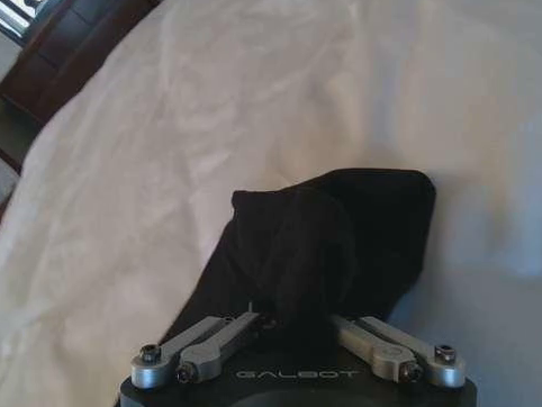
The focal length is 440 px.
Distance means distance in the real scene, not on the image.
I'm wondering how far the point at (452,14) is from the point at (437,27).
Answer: 1.1 centimeters
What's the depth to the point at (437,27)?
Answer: 27.4 centimeters
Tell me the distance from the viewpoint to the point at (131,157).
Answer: 58.9 centimeters
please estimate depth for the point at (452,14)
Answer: 27.1 centimeters
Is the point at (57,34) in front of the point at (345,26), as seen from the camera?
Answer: no
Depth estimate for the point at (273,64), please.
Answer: 45.6 centimeters
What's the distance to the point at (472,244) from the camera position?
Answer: 19.6 centimeters
